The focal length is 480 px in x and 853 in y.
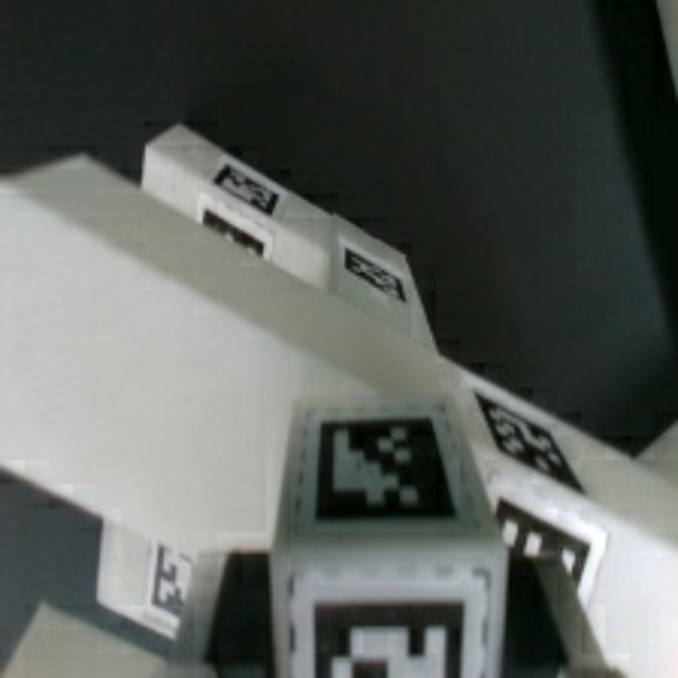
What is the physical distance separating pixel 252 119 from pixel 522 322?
0.376 feet

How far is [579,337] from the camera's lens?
7.60 inches

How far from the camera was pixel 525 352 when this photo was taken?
194 mm

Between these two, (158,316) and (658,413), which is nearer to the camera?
(158,316)

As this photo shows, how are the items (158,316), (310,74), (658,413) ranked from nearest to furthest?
(158,316)
(310,74)
(658,413)

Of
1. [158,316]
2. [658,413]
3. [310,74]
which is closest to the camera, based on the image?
[158,316]

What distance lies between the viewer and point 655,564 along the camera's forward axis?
0.11 metres

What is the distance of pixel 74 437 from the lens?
0.11 metres

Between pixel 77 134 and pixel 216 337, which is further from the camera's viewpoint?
pixel 77 134

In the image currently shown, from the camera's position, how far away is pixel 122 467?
0.11 metres

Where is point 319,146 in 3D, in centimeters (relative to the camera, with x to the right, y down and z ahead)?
(-0.9, -4.0, 18.1)

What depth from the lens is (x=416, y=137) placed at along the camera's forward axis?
0.18 m

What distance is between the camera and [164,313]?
10.2 centimetres

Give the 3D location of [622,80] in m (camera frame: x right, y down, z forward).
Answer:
(0.103, -0.053, 0.178)

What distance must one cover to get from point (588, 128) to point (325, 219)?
0.335 feet

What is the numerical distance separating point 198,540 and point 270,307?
3.4 cm

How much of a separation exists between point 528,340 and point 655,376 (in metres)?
0.05

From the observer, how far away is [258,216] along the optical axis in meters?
0.15

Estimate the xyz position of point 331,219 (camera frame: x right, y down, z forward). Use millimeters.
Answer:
(-4, -23, 173)

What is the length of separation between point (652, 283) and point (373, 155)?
0.11 m

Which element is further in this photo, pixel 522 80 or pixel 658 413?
pixel 658 413

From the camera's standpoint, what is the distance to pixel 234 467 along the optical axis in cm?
10.7

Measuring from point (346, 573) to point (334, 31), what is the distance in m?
0.14
